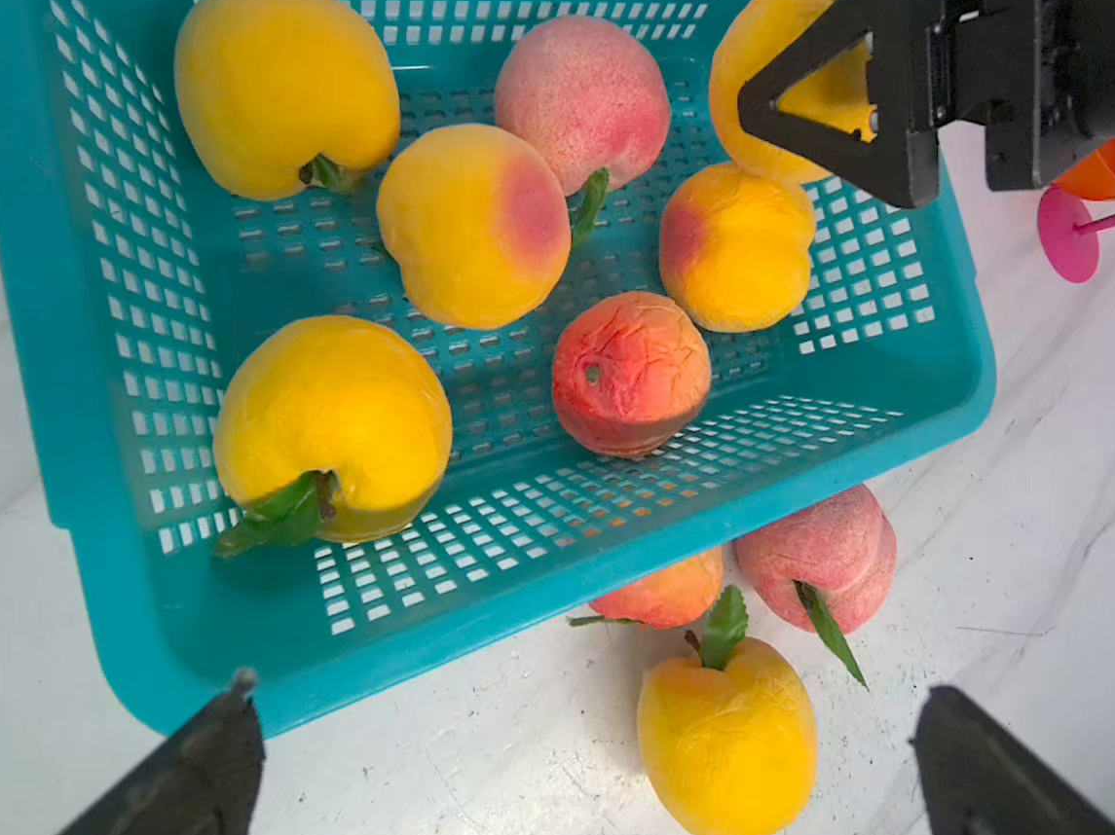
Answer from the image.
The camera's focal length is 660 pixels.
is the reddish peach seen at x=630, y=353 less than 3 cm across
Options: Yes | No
No
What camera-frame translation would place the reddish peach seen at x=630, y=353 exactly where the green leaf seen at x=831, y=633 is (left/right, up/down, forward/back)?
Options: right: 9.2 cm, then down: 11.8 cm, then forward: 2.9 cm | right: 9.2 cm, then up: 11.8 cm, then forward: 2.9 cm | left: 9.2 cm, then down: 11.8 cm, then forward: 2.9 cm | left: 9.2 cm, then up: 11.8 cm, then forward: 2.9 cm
right: 9.2 cm, then down: 11.8 cm, then forward: 2.9 cm
